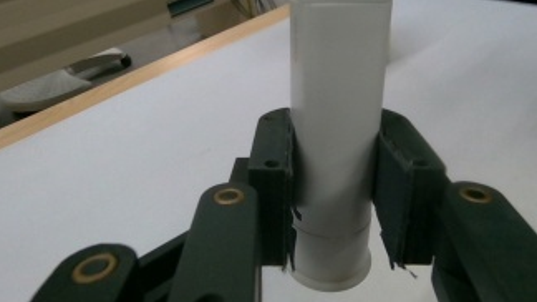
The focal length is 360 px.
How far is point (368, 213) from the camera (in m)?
0.099
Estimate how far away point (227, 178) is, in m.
0.279
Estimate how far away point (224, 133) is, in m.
0.326
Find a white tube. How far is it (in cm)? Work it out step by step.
Position in the image: (338, 85)
Edges: (290, 116), (380, 116)
Size in the image = 380 - 290 = 90 px
Actual size: about 2.2 cm
Depth = focal length * actual size / size in the image = 360 * 2.2 / 90 = 8.8 cm
